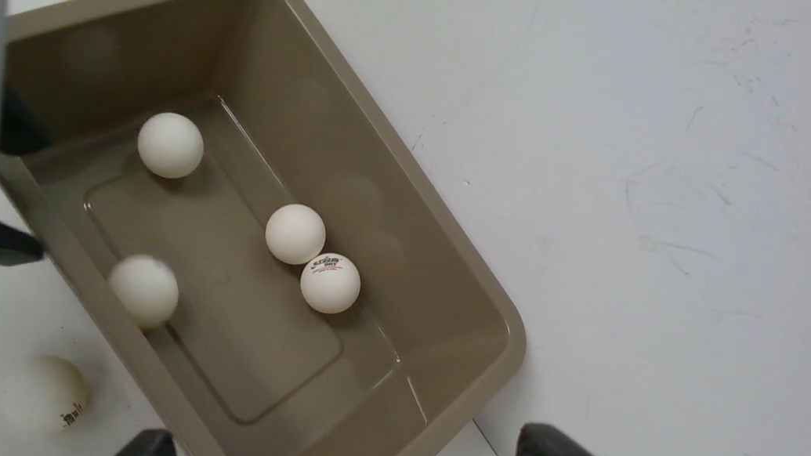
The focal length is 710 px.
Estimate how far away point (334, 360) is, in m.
0.481
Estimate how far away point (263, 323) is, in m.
0.464
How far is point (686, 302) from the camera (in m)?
0.379
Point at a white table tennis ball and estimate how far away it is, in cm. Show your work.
Pixel: (171, 146)
Opposite edges: (137, 145), (203, 145)
Apparent span = 203 - 137 = 66 px
Physical span ≈ 4.0 cm
Depth = focal length × physical span / apparent span = 710 × 4.0 / 66 = 43.0 cm
